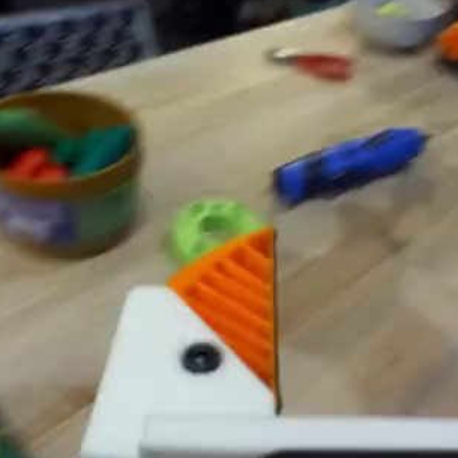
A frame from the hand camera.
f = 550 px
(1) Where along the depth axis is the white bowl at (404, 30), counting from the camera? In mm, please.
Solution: 850
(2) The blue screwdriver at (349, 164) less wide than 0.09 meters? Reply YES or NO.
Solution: YES.
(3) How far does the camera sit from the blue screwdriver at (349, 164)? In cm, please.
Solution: 58.3
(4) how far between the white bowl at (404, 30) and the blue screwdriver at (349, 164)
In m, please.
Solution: 0.377
